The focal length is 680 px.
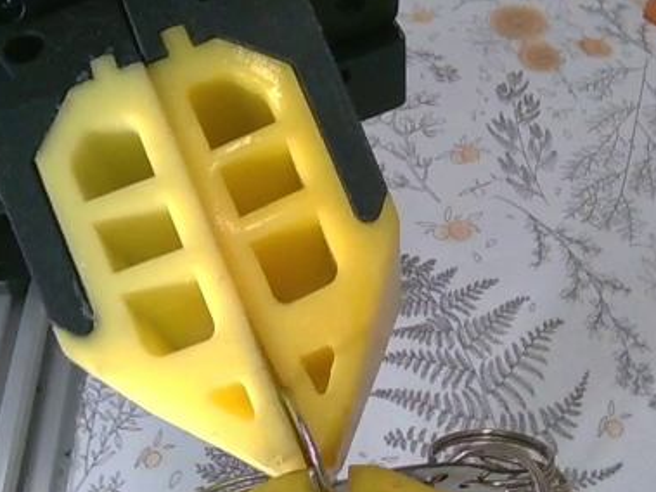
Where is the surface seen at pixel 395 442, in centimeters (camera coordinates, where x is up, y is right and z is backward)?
(-8.6, 3.0, -29.7)

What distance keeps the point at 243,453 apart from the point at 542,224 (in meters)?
0.304

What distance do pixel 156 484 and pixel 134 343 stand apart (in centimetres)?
22.2

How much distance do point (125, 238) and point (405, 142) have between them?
0.324m

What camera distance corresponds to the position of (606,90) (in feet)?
1.399

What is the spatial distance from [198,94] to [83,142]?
0.018 m

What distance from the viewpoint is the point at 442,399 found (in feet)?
1.009

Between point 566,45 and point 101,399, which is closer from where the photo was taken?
point 101,399

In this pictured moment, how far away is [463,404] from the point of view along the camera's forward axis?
0.306m

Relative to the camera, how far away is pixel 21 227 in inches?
3.80

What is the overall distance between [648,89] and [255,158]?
40.0 cm

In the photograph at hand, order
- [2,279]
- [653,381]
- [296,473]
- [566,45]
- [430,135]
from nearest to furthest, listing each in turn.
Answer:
[296,473], [653,381], [2,279], [430,135], [566,45]

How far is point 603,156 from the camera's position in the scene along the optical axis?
392mm

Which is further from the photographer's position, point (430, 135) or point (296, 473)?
point (430, 135)

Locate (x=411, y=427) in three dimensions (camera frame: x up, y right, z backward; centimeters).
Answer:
(-8.0, 3.7, -30.0)

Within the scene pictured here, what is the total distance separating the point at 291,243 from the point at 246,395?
0.89 inches

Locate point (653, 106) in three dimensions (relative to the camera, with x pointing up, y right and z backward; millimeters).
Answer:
(86, 202, -416)

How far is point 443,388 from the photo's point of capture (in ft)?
1.018

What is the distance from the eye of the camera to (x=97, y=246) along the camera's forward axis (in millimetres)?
95

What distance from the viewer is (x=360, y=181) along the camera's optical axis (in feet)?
0.321

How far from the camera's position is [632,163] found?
0.388m

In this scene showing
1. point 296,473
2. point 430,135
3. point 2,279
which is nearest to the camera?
point 296,473

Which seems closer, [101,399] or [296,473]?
[296,473]
